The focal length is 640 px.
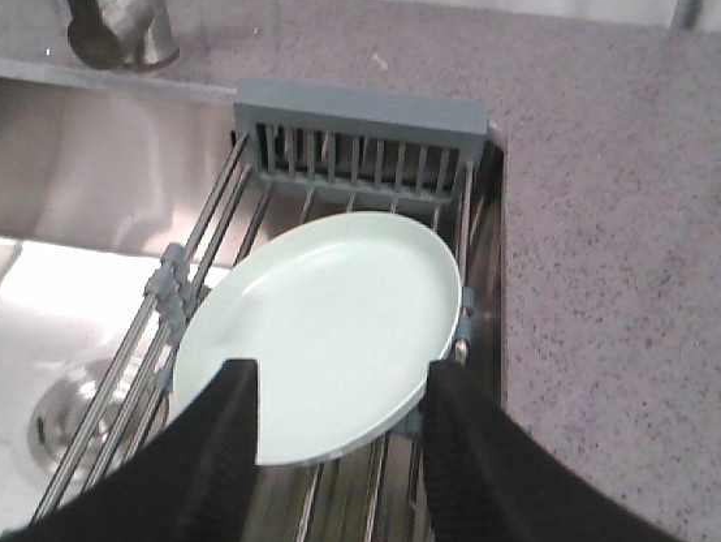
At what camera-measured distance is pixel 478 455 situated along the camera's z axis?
87 millimetres

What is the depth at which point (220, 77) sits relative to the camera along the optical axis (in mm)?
477

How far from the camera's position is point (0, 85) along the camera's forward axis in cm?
49.2

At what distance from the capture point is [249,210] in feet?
1.580

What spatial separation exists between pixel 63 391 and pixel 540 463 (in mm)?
515

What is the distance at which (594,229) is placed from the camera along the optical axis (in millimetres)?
370

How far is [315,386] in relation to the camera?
1.136 ft

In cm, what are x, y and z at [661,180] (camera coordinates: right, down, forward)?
(18.6, -5.6, 40.0)

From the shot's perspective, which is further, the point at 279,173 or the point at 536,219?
the point at 279,173

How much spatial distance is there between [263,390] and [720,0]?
468mm

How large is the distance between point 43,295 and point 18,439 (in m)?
0.143

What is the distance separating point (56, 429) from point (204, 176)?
0.228 meters

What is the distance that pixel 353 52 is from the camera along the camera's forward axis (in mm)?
503

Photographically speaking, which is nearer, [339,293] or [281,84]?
[339,293]

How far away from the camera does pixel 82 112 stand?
1.623 feet

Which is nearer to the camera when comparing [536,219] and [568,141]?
[536,219]

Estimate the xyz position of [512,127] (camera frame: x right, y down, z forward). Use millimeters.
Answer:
(104, -99, 438)

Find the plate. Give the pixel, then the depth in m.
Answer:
(327,325), 0.378 m
